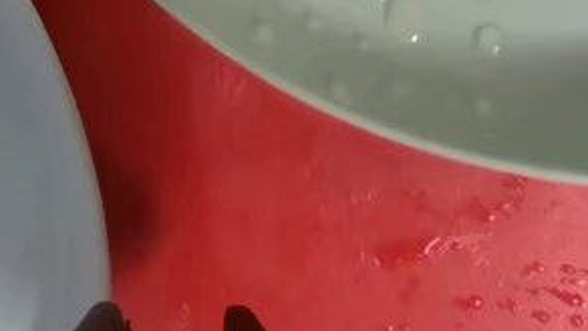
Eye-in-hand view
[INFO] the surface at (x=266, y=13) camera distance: 3.9 inches
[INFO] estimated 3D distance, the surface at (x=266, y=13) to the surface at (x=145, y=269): 2.1 inches
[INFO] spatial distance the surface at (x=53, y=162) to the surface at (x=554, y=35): 3.1 inches
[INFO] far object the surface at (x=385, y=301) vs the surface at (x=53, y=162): the surface at (x=385, y=301)
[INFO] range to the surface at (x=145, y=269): 4.8 inches
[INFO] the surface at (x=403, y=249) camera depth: 4.8 inches
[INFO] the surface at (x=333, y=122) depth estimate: 4.5 inches
